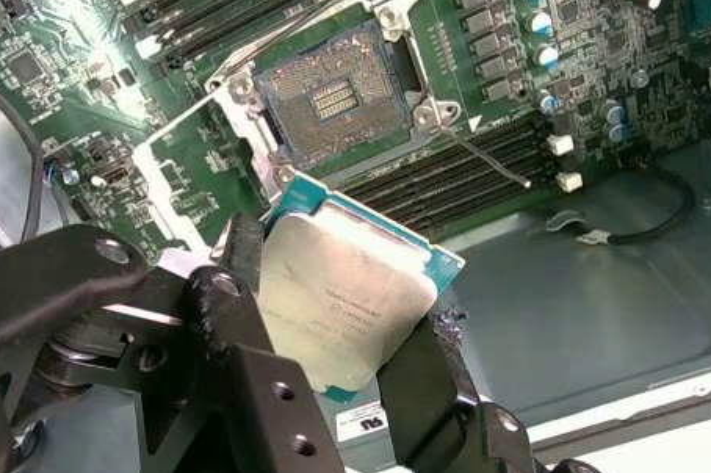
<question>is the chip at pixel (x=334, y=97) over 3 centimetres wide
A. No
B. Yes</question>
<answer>B. Yes</answer>
